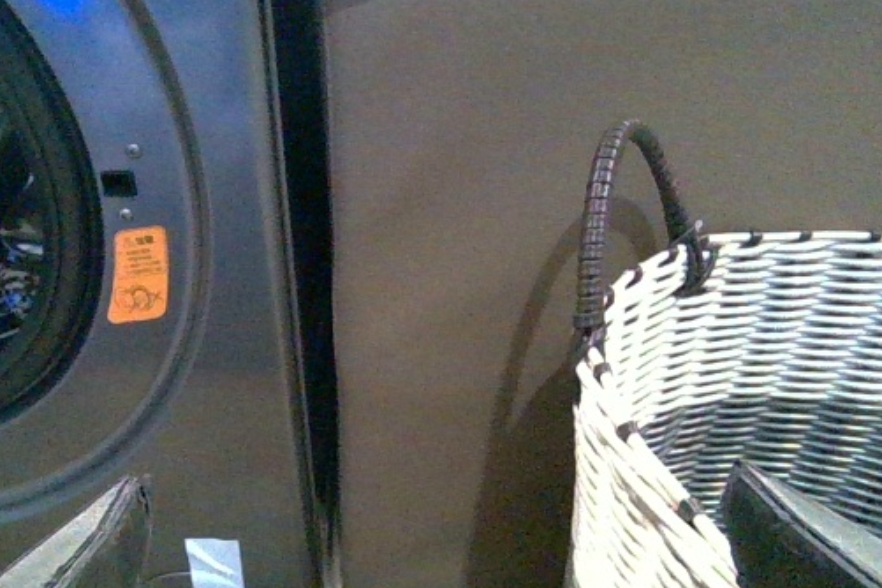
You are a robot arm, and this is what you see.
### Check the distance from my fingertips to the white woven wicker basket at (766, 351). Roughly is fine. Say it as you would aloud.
Forty-four centimetres

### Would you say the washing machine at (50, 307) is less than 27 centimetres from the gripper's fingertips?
No

